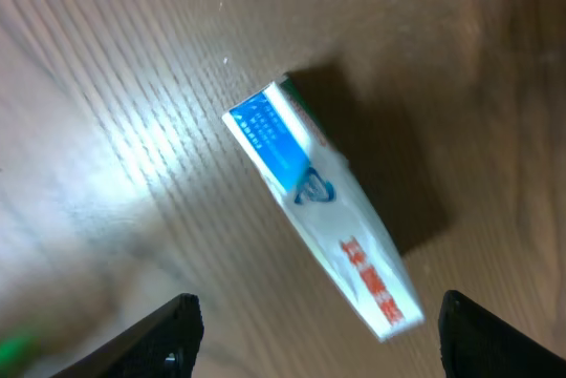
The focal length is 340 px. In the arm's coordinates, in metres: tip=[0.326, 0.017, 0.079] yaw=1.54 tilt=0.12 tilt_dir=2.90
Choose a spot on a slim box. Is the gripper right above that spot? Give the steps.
Slim box: pixel (314, 188)
Where the gripper would land: (306, 237)
Gap right in the image ≈ 0.003 m
Gap up in the image ≈ 0.021 m
Image right, in the arm's axes = (cos(yaw), sin(yaw)) = (cos(1.54), sin(1.54)) = (0.031, 1.000)
Image up, in the arm's axes = (-sin(yaw), cos(yaw)) = (-1.000, 0.031)
Move = gap right · image right + gap up · image up = 0.003 · (0.031, 1.000) + 0.021 · (-1.000, 0.031) = (-0.021, 0.004) m
Target = tip + move = (0.326, 0.017) + (-0.021, 0.004) = (0.305, 0.021) m
Distance to move = √((-0.021)² + 0.004²) = 0.021 m
Lined up (within 0.02 m)? 0.021 ≥ 0.02, so no
